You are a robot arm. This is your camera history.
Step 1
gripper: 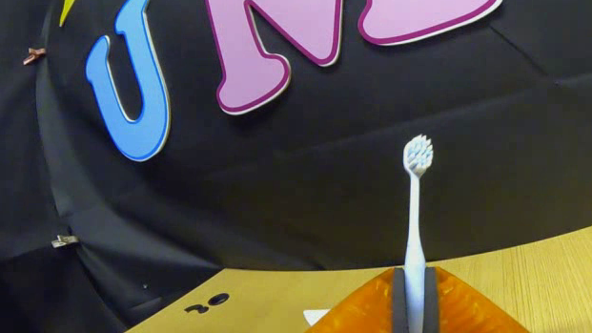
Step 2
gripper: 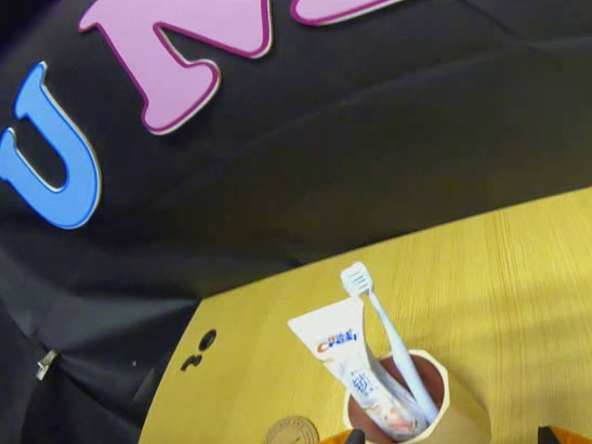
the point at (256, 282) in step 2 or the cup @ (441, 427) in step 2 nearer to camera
cup @ (441, 427) in step 2
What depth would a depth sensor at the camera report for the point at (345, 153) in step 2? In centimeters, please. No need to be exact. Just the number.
39
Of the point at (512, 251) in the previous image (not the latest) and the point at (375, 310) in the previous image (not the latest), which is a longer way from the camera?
point at (512, 251) in the previous image (not the latest)
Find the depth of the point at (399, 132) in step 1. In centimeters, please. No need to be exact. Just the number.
32
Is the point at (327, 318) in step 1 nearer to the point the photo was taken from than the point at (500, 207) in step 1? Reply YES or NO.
YES.
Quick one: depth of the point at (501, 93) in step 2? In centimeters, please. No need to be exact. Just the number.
28
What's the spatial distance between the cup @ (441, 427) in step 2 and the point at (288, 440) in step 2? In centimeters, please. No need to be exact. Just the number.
24
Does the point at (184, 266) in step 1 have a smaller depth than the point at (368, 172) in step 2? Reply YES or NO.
NO.
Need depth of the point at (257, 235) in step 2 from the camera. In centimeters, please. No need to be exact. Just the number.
54
